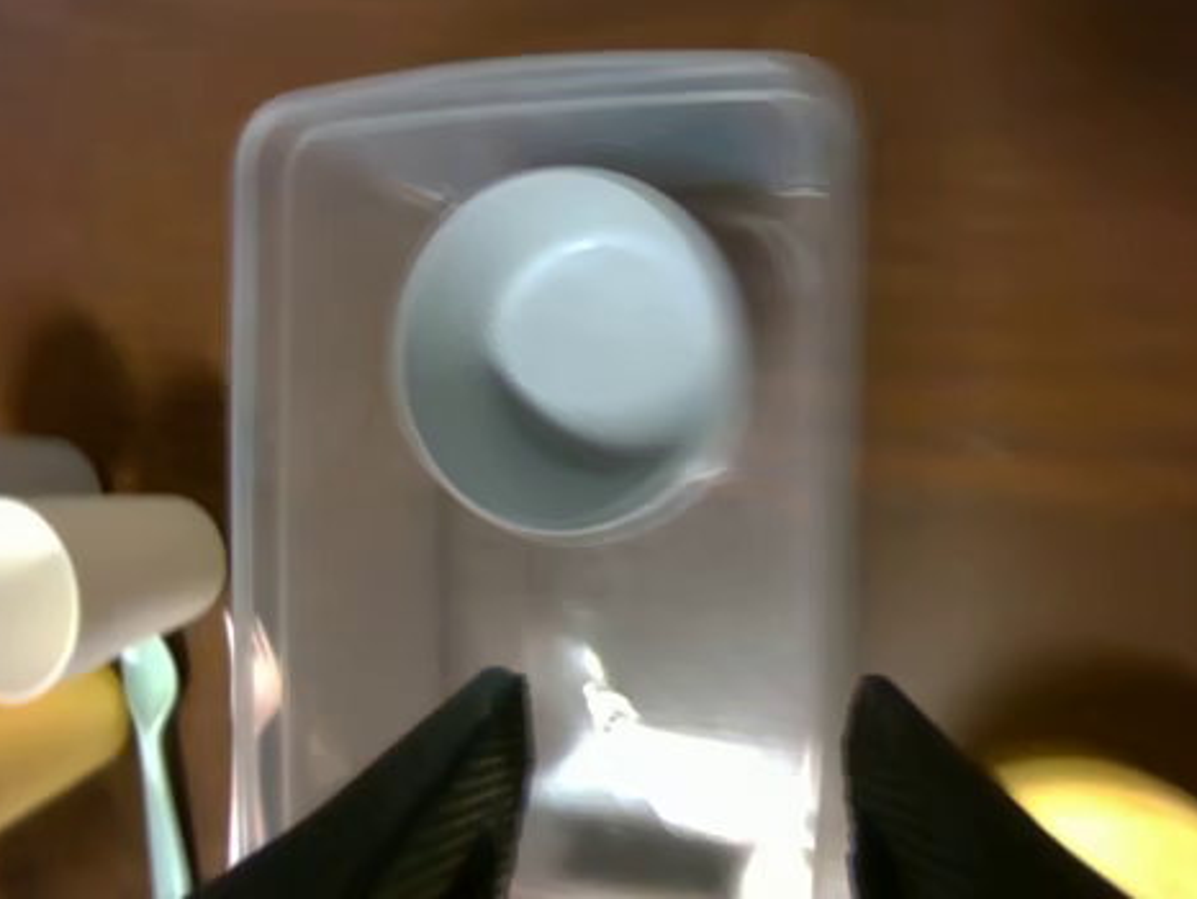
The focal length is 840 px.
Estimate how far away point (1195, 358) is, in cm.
28.4
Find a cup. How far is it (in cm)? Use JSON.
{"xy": [65, 576], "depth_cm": 34.1}
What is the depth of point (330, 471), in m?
0.304
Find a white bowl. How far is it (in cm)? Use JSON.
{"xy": [568, 360], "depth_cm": 31.2}
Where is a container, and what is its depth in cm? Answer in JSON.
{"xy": [671, 625], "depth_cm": 33.8}
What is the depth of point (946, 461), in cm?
30.8
